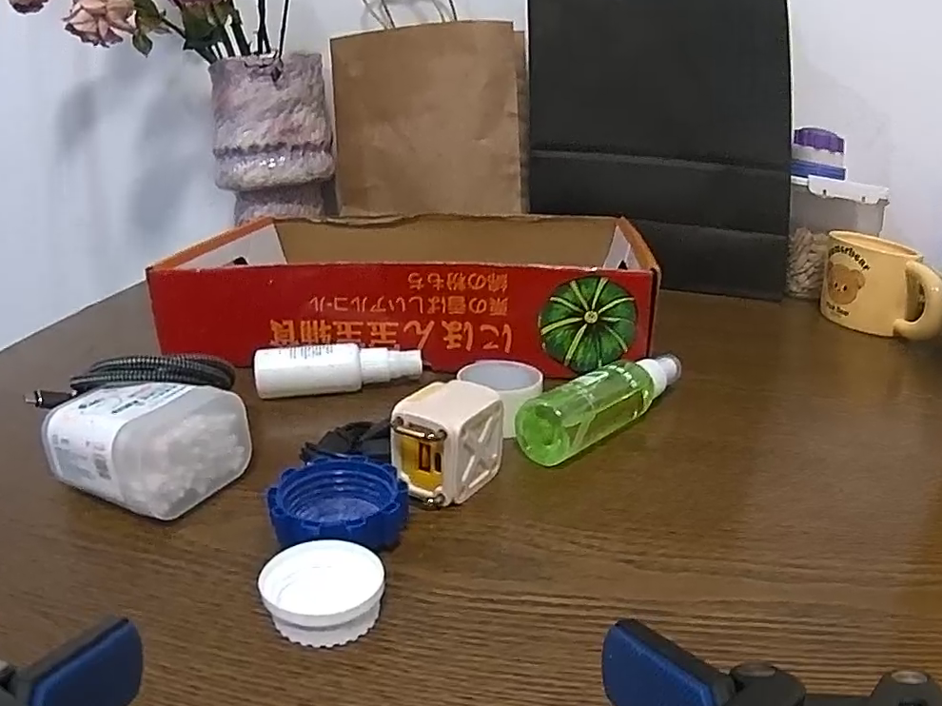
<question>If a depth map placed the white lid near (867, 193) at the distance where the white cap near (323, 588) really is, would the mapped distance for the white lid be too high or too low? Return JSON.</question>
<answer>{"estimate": "too low"}</answer>
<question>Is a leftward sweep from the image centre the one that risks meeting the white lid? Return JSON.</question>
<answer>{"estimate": "no"}</answer>
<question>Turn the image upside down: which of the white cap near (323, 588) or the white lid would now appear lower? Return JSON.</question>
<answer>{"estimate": "the white lid"}</answer>
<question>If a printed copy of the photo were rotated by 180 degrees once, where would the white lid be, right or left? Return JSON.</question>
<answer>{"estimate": "left"}</answer>
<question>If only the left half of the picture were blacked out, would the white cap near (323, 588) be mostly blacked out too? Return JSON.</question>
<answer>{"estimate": "yes"}</answer>
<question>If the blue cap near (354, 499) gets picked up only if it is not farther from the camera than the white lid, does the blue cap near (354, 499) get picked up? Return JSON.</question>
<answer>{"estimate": "yes"}</answer>
